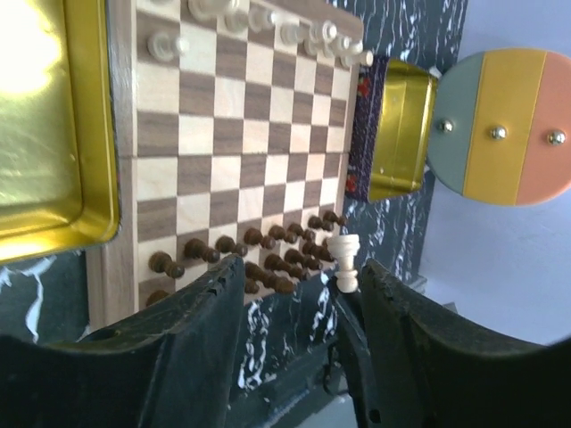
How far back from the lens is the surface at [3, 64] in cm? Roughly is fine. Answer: 21 centimeters
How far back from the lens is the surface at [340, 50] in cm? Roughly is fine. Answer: 36 centimeters
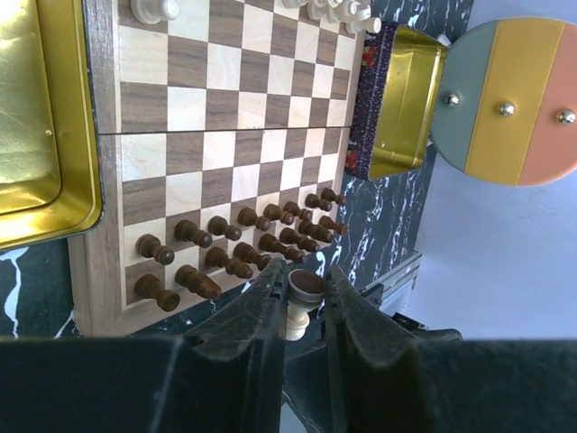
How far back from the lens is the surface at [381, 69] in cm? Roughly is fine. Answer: 40 centimeters
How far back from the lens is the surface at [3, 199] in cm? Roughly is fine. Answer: 22 centimeters
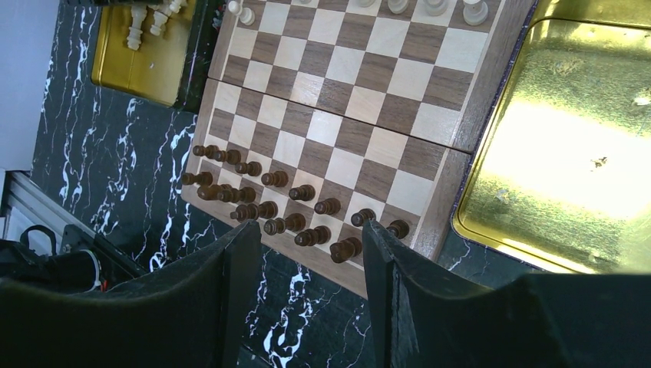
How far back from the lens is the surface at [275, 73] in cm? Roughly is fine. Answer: 33 centimeters
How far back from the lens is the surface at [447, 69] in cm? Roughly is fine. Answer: 25 centimeters
